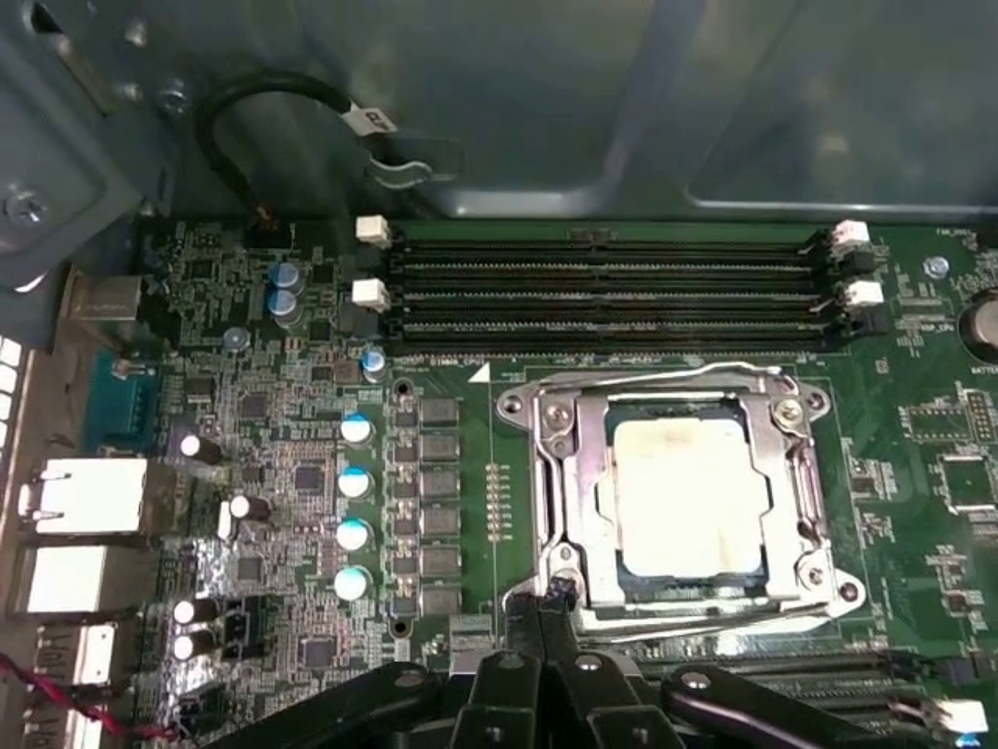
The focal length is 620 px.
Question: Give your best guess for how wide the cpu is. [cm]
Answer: 4.5

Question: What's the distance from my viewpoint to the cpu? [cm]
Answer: 17.5

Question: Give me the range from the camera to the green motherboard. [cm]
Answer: 18.2

